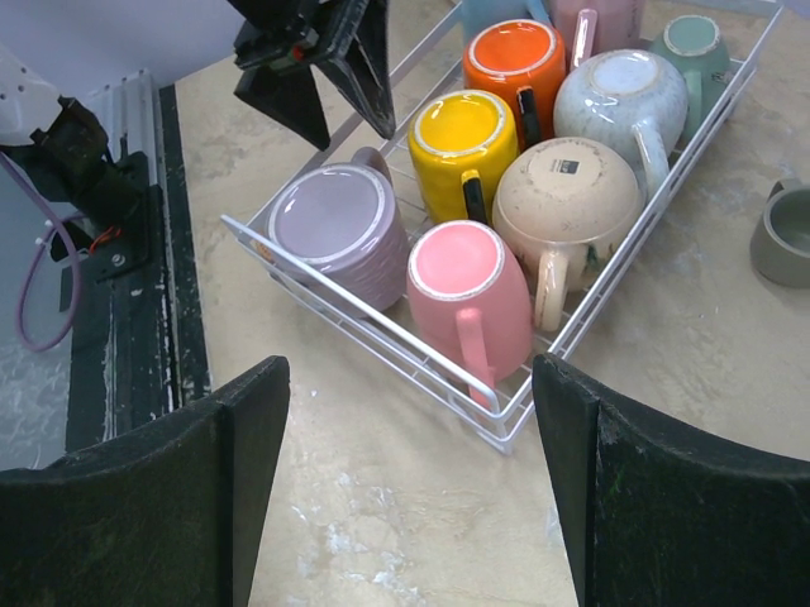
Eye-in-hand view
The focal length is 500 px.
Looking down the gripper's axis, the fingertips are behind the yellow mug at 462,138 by 24.8 cm.
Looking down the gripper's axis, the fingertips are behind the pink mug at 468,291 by 10.4 cm.
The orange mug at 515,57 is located 33.9 cm from the end effector's fingertips.
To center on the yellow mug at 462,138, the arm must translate right.
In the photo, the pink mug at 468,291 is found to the right of the gripper.
